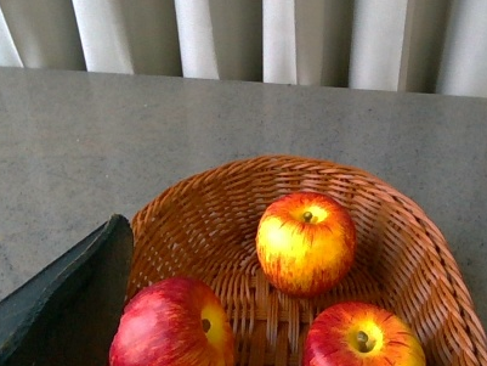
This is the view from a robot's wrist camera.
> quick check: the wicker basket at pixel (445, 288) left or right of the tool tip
right
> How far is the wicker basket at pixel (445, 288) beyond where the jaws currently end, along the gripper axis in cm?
roughly 13.6 cm
